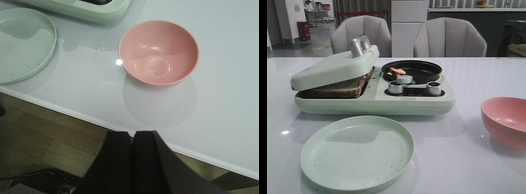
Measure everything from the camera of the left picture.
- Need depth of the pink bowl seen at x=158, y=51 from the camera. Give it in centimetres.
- Roughly 39.5 cm from the viewpoint.
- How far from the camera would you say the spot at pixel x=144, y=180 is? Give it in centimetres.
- Looks like 7.5 cm.
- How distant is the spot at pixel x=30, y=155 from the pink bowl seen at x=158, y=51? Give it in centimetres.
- That's roughly 98.8 cm.
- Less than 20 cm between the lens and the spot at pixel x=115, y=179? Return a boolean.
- true
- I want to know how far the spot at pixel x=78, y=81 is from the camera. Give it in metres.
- 0.377 m from the camera.
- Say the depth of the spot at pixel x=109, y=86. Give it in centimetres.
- The depth is 37.4 cm.
